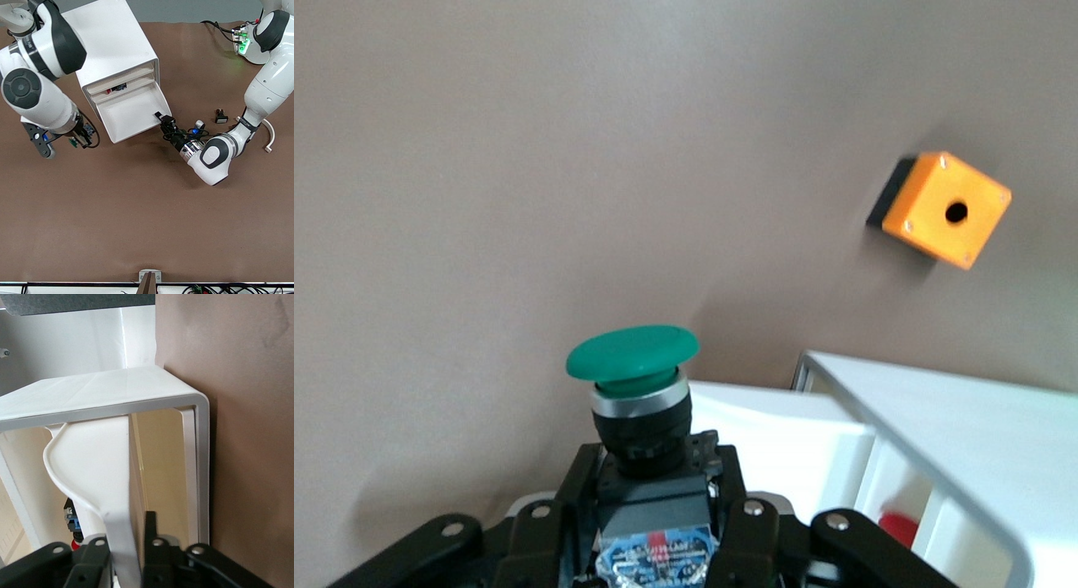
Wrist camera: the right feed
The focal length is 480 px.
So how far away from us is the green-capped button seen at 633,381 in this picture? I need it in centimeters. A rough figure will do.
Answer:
13 centimeters
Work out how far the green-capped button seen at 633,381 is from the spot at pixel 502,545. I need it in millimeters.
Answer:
50 millimeters
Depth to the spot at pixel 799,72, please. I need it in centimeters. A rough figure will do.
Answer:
41 centimeters
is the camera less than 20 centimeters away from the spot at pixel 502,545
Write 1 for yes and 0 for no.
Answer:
1
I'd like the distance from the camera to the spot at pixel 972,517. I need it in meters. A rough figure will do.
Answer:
0.25 meters
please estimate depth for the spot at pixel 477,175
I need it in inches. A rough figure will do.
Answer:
16 inches
